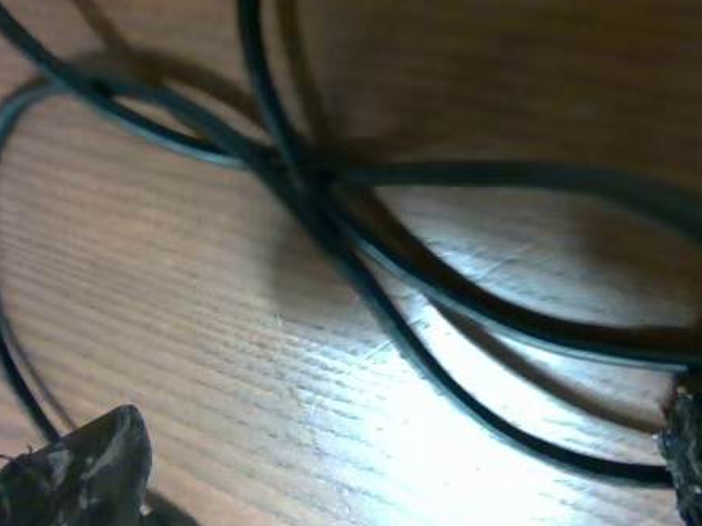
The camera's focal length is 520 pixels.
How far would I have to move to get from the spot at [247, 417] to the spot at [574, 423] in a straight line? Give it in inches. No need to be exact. I'd say 3 in.
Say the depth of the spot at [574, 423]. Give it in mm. Around 106 mm.
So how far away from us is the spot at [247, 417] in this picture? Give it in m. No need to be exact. The camera is 0.14 m from the spot at [247, 417].
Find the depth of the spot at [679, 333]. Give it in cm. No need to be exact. 9 cm.
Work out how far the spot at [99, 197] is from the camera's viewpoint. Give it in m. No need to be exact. It's roughly 0.14 m from the lens.
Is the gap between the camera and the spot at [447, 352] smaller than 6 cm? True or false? false
